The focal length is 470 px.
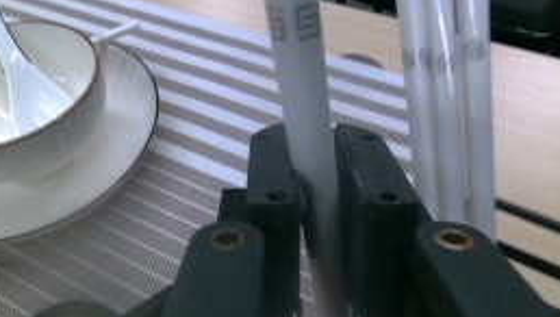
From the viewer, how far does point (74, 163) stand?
326 mm

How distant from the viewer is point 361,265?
0.260ft

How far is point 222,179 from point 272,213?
24.8 cm

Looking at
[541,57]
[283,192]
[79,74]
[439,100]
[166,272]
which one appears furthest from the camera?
[541,57]

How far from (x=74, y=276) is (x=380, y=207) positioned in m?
0.256

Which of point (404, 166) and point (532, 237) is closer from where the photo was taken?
point (532, 237)

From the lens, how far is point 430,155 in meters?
0.137

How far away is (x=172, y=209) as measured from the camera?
0.307 m

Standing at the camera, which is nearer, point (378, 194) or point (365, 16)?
point (378, 194)

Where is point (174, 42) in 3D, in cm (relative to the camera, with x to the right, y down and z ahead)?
(-9.3, -10.3, 41.0)

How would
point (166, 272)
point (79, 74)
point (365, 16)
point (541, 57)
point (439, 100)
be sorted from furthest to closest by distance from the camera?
1. point (365, 16)
2. point (541, 57)
3. point (79, 74)
4. point (166, 272)
5. point (439, 100)

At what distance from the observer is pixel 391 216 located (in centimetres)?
7.4

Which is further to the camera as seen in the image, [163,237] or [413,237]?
[163,237]

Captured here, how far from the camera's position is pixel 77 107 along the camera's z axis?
262 millimetres

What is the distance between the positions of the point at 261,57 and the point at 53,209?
0.656 feet

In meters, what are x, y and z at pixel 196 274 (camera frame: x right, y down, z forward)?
(-0.011, 0.015, 0.062)

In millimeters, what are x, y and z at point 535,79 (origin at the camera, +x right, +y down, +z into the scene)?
(204, -63, 375)

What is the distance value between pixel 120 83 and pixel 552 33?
74.4cm

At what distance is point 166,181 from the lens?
32.0 centimetres

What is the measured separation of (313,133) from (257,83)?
0.984ft

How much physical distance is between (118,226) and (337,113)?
0.569ft

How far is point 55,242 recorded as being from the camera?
29.4 cm

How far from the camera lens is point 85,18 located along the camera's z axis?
434 mm
